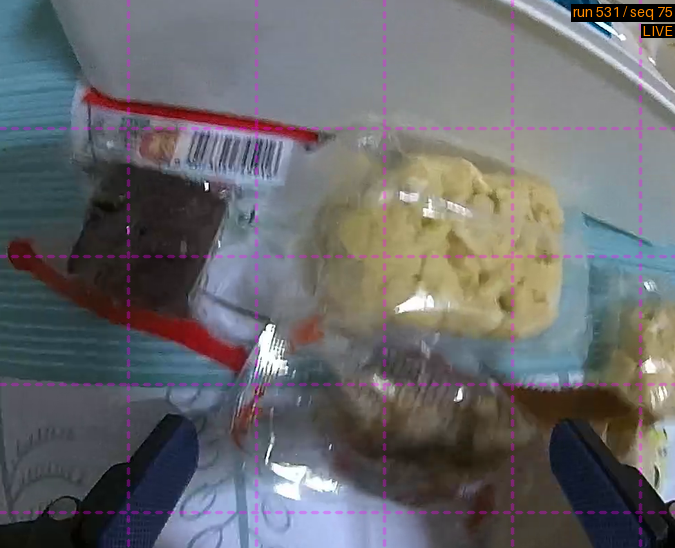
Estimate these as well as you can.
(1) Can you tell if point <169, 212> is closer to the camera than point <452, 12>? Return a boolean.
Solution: False
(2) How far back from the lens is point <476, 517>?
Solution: ~129 mm.
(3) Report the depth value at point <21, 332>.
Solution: ~104 mm.
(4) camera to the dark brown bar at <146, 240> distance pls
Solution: ~110 mm.
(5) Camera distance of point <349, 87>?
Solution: ~111 mm.
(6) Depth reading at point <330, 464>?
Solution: ~121 mm.
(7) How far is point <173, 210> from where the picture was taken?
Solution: ~115 mm.
